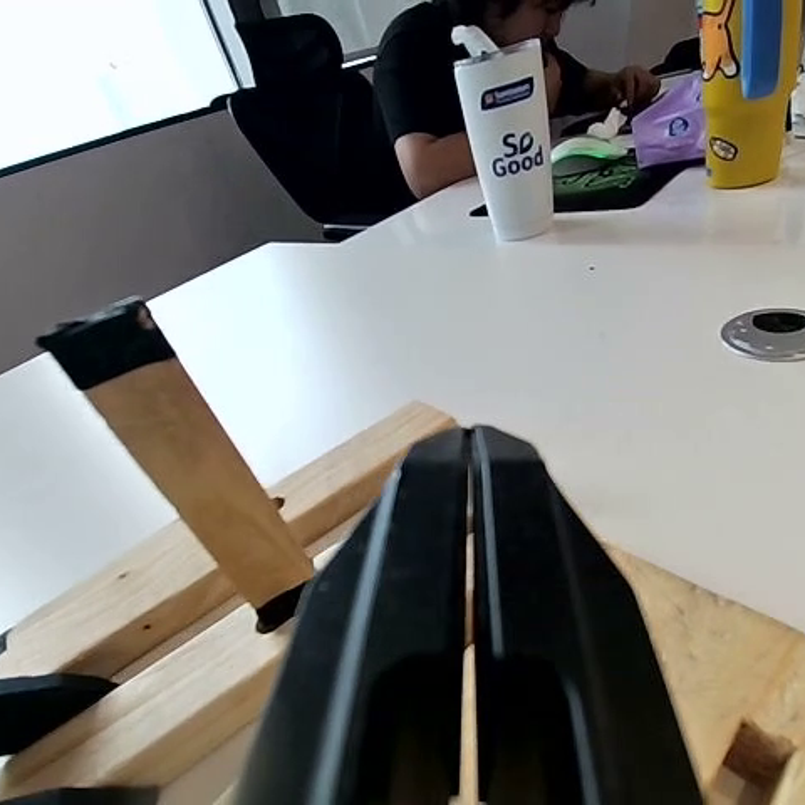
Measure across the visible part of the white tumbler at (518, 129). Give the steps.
Actual span ≈ 7.8 cm
Edges: (469, 135), (549, 126)
Span in pixels = √((549 − 469)² + (135 − 126)²) = 81 px
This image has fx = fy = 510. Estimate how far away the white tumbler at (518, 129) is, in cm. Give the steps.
Distance = focal length × actual span / span in pixels = 510 × 7.8 / 81 = 49.1 cm
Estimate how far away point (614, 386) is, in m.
0.267
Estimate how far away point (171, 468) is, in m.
0.131
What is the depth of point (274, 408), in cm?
34.7
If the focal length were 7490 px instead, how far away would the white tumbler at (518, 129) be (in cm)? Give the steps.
Distance = focal length × actual span / span in pixels = 7490 × 7.8 / 81 = 721.3 cm
